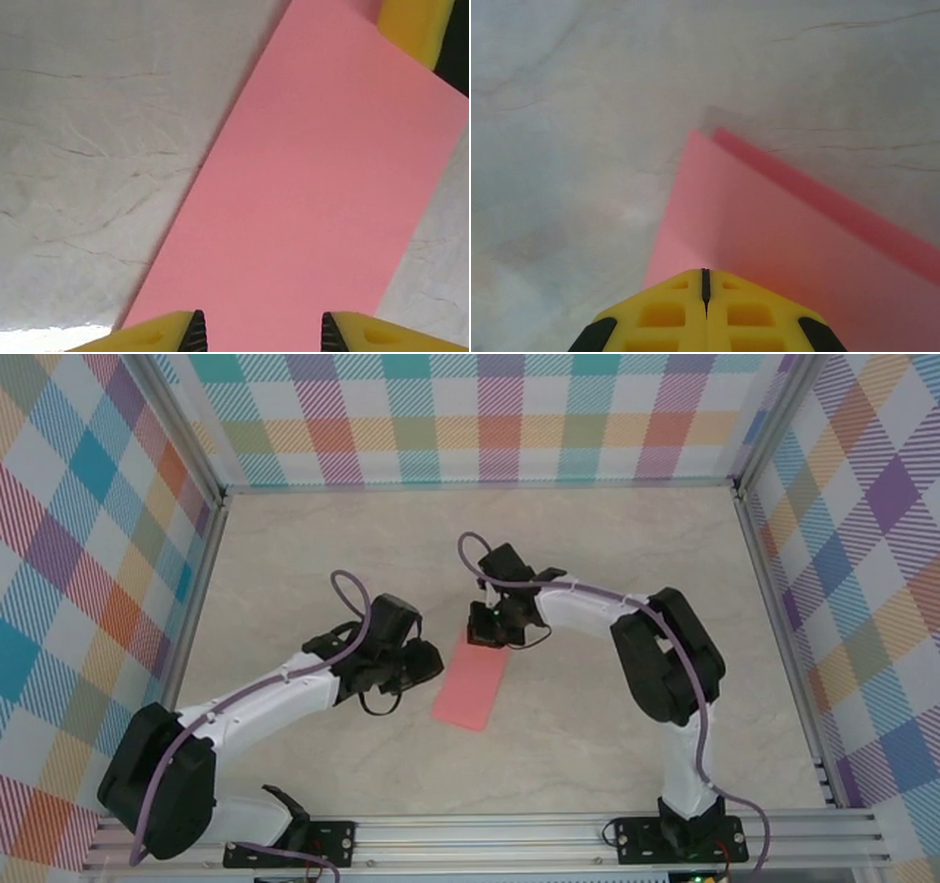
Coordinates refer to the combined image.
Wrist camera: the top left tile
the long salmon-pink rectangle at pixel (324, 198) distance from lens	19.9 centimeters.
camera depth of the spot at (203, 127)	17.0 centimeters.
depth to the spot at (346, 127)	19.7 centimeters.
